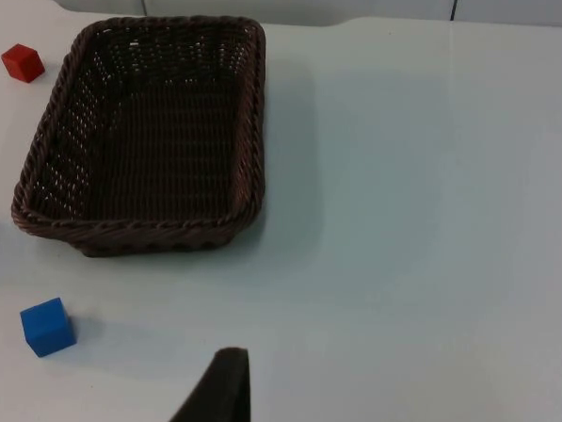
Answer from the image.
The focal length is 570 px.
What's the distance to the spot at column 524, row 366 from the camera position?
Approximately 16.2in.
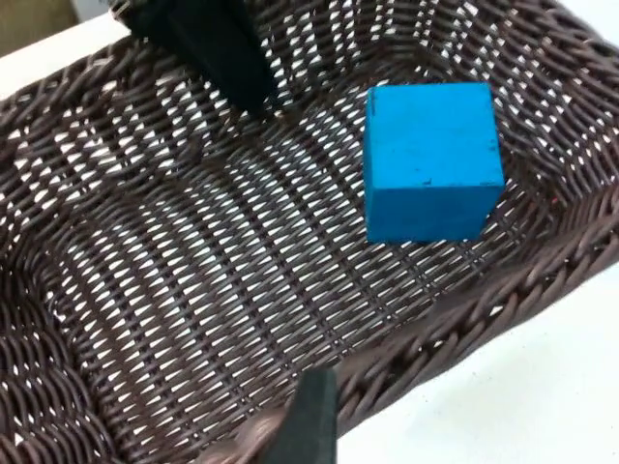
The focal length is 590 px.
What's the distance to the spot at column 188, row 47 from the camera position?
Approximately 9.6in.
